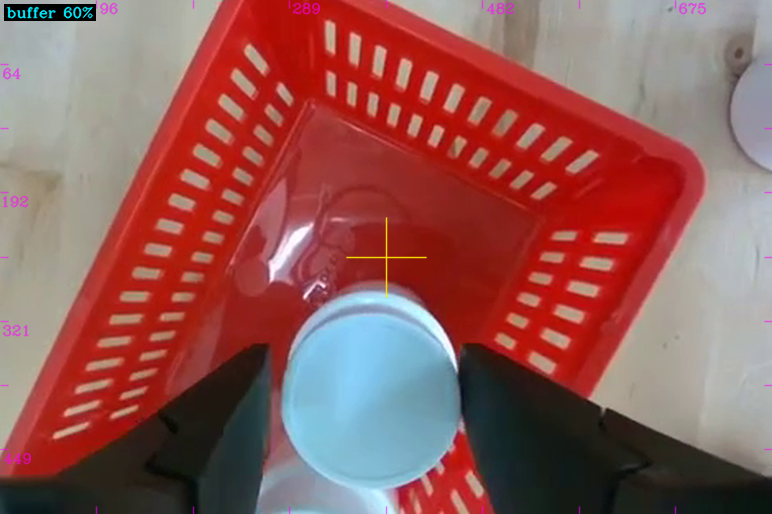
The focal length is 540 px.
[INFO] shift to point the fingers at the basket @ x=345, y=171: Left: 5 mm, up: 27 mm
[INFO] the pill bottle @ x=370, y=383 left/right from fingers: Left: 3 mm
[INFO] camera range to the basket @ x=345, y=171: 174 mm
